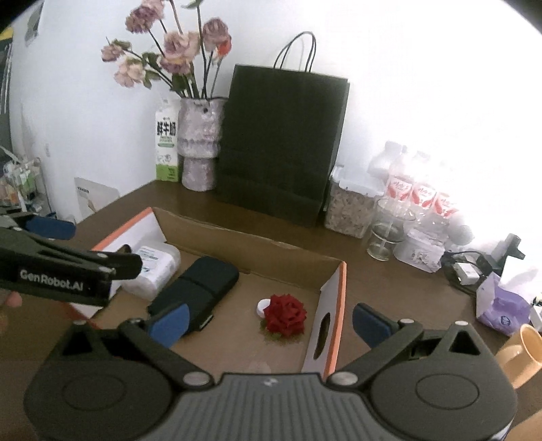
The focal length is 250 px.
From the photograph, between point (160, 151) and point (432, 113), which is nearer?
point (432, 113)

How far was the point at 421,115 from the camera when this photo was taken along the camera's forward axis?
0.44 metres

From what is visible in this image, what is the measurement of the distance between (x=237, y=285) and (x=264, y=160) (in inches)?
11.15

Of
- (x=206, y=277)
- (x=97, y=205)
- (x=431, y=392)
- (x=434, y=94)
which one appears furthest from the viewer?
(x=97, y=205)

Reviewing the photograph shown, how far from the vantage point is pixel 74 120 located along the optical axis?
81.3 cm

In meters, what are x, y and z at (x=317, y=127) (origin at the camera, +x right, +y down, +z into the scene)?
(0.088, -0.228, 0.446)

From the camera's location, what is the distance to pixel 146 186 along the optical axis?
0.63m

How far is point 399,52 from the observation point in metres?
0.38

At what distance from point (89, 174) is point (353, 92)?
1163 mm

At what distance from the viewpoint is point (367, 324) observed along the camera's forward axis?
0.11m

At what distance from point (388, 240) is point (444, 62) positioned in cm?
44.5

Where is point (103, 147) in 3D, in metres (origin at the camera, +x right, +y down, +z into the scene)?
(-0.707, -0.410, 0.828)

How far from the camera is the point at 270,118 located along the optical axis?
0.48m

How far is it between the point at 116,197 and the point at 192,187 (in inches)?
22.26

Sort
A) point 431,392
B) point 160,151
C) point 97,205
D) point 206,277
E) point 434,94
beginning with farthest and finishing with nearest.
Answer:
point 97,205 → point 160,151 → point 434,94 → point 206,277 → point 431,392

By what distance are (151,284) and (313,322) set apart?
9.04 inches

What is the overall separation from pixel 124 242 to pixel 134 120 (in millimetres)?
628

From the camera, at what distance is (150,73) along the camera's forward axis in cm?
44.5

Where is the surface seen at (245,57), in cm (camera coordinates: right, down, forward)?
(-6.7, -47.1, 50.4)

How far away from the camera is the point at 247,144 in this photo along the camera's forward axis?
1.705 feet

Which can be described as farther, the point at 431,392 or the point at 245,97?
the point at 245,97

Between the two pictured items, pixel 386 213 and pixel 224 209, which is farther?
pixel 224 209

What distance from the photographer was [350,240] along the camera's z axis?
1.775ft
